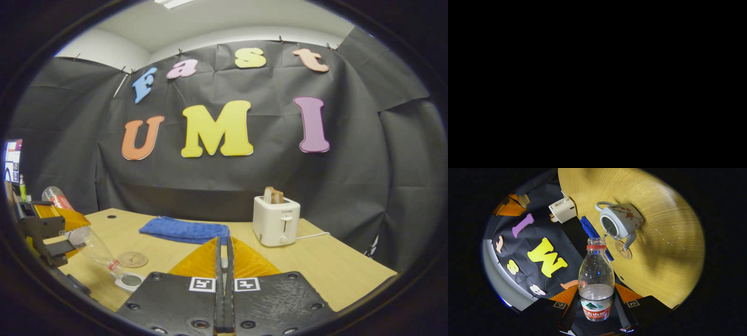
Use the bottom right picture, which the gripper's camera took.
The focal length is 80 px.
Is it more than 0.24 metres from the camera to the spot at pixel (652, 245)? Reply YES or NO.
NO
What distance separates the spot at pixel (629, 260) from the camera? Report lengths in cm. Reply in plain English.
The spot at pixel (629, 260) sits 30.7 centimetres from the camera.
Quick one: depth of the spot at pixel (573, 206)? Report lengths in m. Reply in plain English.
Relative to the camera, the spot at pixel (573, 206) sits at a depth of 0.352 metres.
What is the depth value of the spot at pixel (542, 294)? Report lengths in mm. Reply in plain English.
The z-distance from the camera to the spot at pixel (542, 294) is 605 millimetres.
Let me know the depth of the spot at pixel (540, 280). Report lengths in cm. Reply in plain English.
The estimated depth of the spot at pixel (540, 280) from the camera is 57.1 centimetres.
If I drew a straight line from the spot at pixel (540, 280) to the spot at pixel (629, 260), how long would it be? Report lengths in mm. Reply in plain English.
The direct distance between the spot at pixel (540, 280) and the spot at pixel (629, 260) works out to 825 millimetres.
